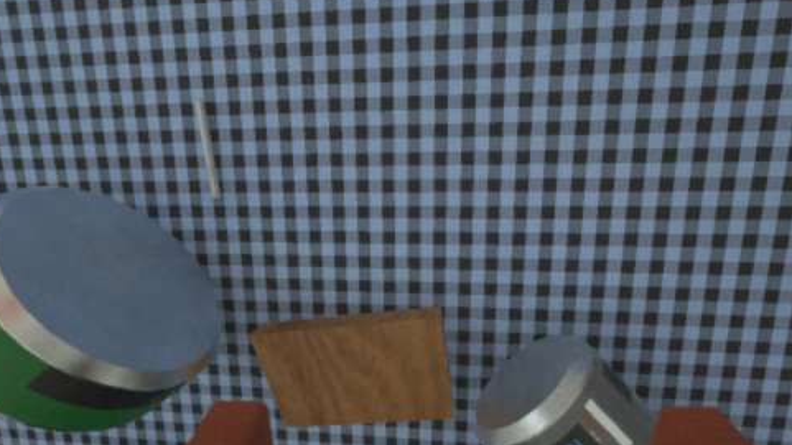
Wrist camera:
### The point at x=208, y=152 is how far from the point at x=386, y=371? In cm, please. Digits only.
11.8

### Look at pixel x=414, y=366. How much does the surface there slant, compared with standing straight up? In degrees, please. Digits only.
74

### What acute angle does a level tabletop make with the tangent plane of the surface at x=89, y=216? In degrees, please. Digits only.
90

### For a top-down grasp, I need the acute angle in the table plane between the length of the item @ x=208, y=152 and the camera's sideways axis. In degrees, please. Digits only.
84

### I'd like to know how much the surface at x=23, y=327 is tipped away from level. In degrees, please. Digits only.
45

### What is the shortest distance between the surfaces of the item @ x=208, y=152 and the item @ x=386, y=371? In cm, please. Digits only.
5.8

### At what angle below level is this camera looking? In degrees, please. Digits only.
80

